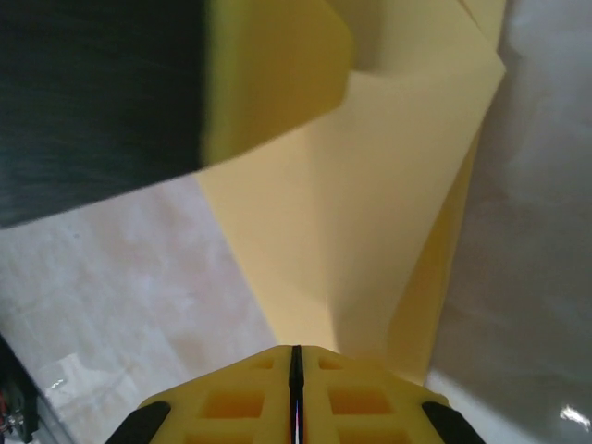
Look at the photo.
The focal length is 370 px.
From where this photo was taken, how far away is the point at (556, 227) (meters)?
~0.074 m

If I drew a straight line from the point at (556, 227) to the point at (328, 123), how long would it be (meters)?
~0.059 m

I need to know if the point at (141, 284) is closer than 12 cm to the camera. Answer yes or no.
No

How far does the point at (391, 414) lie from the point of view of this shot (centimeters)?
~6.0 cm

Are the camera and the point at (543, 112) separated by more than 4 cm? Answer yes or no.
Yes

